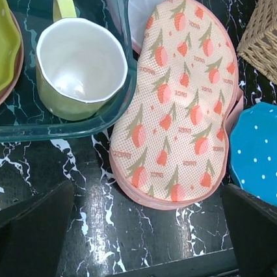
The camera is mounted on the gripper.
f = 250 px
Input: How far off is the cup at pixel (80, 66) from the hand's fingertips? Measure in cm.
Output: 21.8 centimeters, roughly.
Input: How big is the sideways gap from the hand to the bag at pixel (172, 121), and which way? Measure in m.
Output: Around 0.029 meters right.
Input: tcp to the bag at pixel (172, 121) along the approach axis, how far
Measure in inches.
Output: 7.1 inches.
